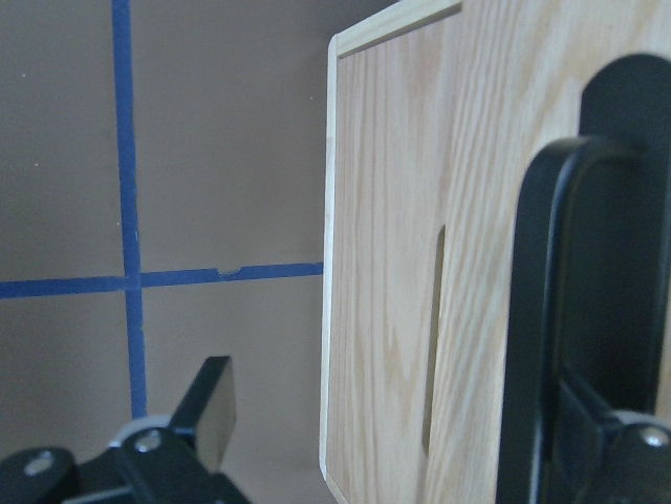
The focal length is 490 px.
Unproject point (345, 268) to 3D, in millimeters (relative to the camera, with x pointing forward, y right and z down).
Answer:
(338, 1, 12)

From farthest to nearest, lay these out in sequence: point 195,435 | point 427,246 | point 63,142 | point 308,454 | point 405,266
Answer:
1. point 308,454
2. point 63,142
3. point 405,266
4. point 427,246
5. point 195,435

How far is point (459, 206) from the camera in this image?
22.2 cm

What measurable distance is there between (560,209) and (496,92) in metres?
0.088

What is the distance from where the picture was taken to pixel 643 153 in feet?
0.449

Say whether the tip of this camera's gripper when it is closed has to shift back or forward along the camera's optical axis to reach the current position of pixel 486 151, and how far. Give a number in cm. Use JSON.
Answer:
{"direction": "forward", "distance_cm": 4.5}

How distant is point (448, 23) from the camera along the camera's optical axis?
0.223 metres

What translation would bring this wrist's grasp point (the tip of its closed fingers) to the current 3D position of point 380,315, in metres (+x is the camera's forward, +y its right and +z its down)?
(0.136, 0.010, 0.000)

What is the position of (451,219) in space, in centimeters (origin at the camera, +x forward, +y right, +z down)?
(22.8, 5.0, -1.4)

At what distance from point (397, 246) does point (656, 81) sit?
156 mm

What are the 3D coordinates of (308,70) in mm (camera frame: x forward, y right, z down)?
(341, -25, -125)

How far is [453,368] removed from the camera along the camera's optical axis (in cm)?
23.2

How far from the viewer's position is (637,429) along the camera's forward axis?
0.338 feet

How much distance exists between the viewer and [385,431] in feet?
0.969

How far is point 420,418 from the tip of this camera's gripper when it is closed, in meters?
0.115

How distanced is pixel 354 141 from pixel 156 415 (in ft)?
0.768

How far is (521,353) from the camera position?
0.136 meters

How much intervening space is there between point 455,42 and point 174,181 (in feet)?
0.641

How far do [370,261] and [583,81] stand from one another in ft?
0.551

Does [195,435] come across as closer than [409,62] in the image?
Yes

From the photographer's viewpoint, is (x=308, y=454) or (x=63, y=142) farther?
(x=308, y=454)

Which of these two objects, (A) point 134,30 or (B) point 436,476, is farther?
(A) point 134,30

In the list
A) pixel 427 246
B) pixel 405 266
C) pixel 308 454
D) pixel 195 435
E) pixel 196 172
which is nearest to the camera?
pixel 195 435

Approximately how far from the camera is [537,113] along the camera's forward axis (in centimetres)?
17.9

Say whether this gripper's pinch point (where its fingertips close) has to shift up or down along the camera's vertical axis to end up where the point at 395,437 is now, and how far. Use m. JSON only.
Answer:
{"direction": "down", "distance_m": 0.070}

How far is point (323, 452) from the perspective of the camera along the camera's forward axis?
39.5cm

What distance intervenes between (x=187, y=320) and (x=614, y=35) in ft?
0.967
